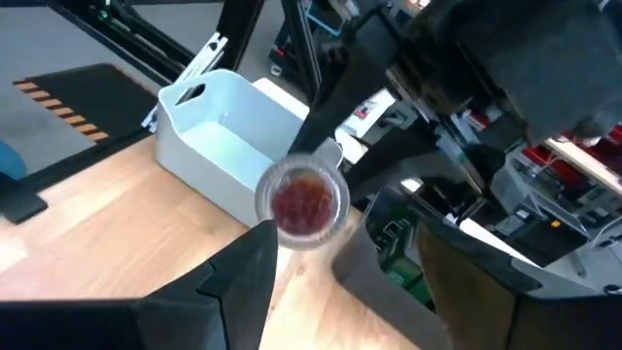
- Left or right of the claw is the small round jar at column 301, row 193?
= left
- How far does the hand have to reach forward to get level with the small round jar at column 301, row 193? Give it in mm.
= 27
